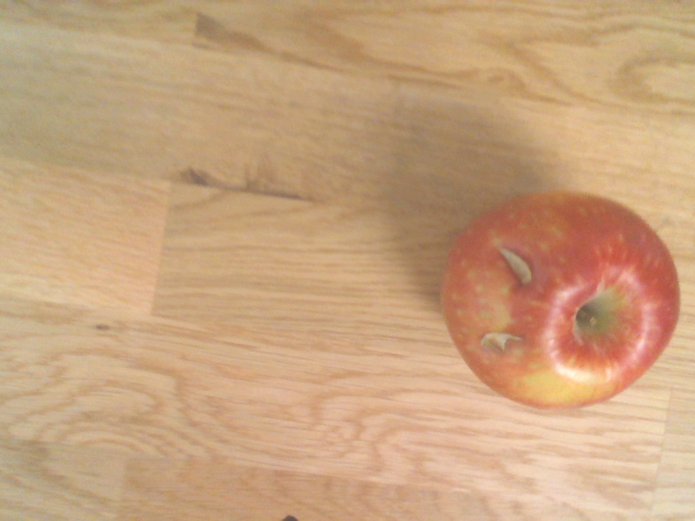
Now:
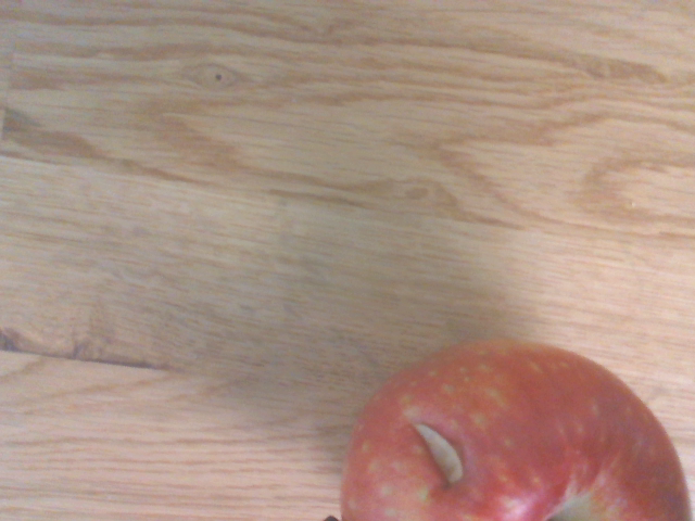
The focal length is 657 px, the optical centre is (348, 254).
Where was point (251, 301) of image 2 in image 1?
[372, 154]
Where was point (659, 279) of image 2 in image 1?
[671, 145]
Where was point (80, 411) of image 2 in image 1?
[252, 229]
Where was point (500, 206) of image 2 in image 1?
[555, 89]
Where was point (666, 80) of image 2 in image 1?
[678, 0]
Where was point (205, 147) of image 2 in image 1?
[342, 42]
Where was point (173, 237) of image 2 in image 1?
[318, 107]
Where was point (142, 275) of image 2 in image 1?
[296, 133]
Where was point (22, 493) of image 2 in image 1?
[210, 285]
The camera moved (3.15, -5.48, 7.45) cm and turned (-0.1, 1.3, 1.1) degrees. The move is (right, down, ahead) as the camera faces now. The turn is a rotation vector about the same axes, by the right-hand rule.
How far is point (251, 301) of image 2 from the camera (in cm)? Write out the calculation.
Match in image 1: (372, 154)
Lens distortion: small
Corrected for the turn = (372, 154) rotated by (0.1, -1.3, -1.1) degrees = (355, 153)
Shift in y = 153 - 301 = -148 px
Pixels from centre = 153 - 254 = -101 px
Depth = (focal length * move down - pixels from centre * move ahead) / shift = (657 * (-5.48) - (-101) * 7.45) / (-148) = (-3600.36 - (-752.45)) / (-148) = -2847.91 / (-148) = 19.2 cm
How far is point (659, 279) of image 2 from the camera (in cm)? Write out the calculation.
Match in image 1: (671, 145)
Lens distortion: small
Corrected for the turn = (671, 145) rotated by (0.1, -1.3, -1.1) degrees = (651, 139)
Shift in y = 139 - 279 = -140 px
Pixels from centre = 139 - 254 = -115 px
Depth = (focal length * move down - pixels from centre * move ahead) / shift = (657 * (-5.48) - (-115) * 7.45) / (-140) = (-3600.36 - (-856.75)) / (-140) = -2743.61 / (-140) = 19.6 cm
